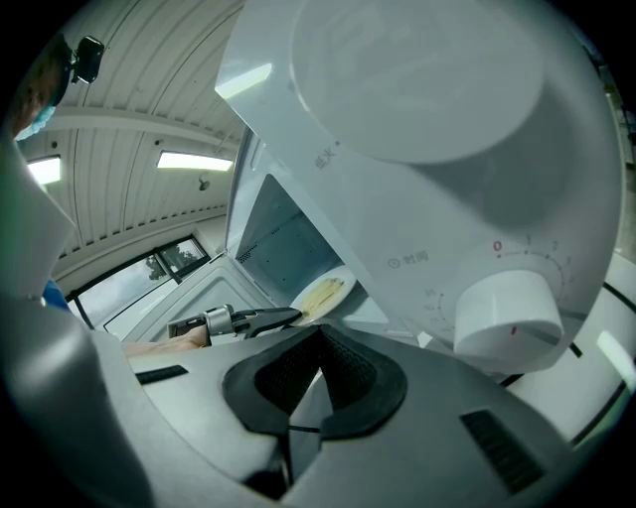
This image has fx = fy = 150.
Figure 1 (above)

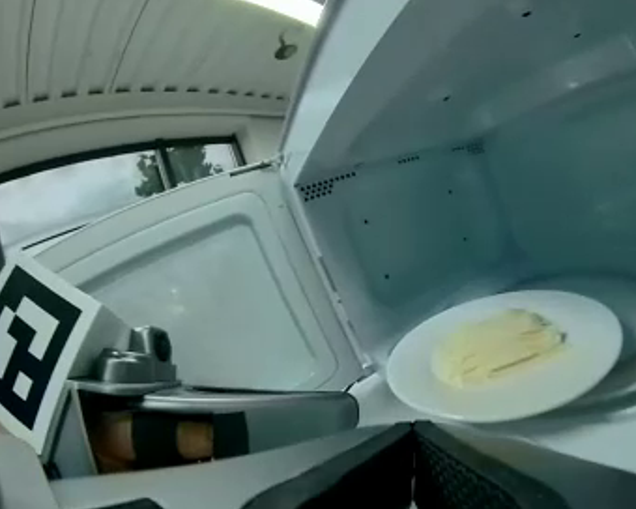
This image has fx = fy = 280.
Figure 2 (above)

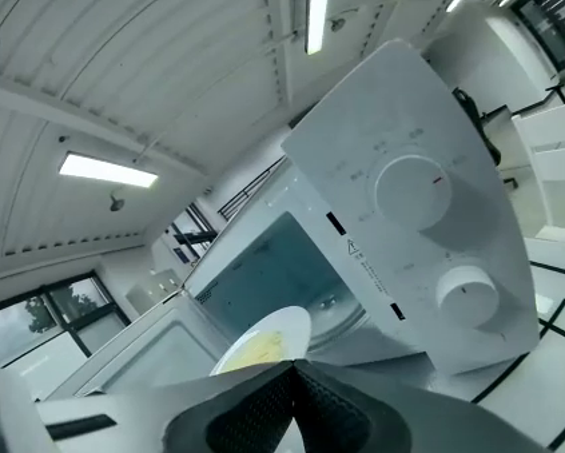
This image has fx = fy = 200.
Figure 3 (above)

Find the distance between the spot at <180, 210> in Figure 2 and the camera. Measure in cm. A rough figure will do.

24 cm

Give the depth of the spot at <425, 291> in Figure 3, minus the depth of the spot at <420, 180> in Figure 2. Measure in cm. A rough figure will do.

-19 cm

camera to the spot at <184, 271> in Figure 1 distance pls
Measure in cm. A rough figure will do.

217 cm

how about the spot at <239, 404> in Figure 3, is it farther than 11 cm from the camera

no

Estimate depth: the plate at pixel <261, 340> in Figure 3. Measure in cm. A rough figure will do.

19 cm

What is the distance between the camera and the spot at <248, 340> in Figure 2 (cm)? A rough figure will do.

26 cm

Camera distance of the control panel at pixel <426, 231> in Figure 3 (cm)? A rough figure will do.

10 cm

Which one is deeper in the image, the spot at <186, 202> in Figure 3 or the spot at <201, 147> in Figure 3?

the spot at <186, 202> in Figure 3

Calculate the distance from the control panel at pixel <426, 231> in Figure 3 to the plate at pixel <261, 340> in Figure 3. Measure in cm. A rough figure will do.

19 cm

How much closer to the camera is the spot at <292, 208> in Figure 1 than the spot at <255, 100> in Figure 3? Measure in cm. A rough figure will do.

238 cm

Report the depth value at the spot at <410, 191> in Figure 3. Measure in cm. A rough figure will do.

9 cm

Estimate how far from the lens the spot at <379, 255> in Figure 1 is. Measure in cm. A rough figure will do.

5 cm

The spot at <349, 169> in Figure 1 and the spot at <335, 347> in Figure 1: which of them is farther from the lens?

the spot at <335, 347> in Figure 1

